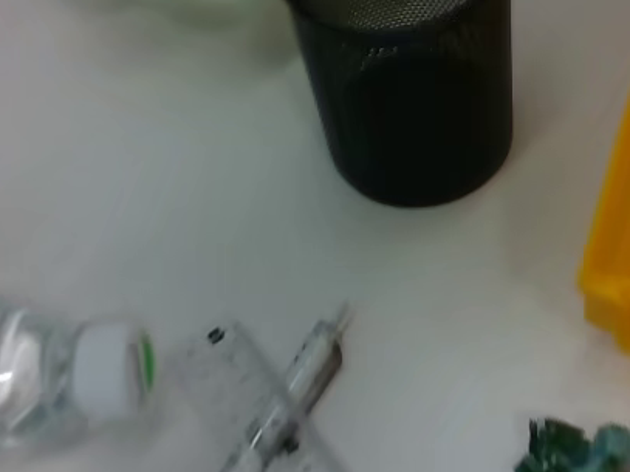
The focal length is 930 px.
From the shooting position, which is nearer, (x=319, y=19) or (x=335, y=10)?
(x=319, y=19)

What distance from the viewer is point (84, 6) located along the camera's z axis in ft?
1.594

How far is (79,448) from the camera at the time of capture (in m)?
0.351

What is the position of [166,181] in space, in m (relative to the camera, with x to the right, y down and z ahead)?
(-0.064, -0.024, 0.413)

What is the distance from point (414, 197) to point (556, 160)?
2.46 inches

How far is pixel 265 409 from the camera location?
13.49 inches

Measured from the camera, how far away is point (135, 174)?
1.373 ft

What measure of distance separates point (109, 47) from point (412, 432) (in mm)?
250

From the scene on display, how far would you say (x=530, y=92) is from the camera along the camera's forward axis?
403 mm

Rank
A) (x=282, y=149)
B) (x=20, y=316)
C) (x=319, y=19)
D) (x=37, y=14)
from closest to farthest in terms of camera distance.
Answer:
(x=319, y=19) → (x=20, y=316) → (x=282, y=149) → (x=37, y=14)

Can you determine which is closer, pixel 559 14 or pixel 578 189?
pixel 578 189

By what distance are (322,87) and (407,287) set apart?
84 mm

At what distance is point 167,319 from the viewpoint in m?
0.374

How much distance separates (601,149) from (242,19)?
0.186 meters

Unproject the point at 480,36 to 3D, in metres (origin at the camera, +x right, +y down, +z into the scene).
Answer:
(0.055, -0.067, 0.308)

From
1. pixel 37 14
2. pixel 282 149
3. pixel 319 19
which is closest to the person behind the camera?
pixel 319 19

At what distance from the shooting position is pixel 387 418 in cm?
33.4

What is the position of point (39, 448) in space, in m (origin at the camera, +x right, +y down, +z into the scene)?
(-0.099, 0.077, 0.354)

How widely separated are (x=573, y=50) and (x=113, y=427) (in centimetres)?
25.0

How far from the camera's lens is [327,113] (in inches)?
14.12

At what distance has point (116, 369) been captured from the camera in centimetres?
32.2

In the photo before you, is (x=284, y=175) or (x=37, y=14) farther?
(x=37, y=14)

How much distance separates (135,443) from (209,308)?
0.189 feet
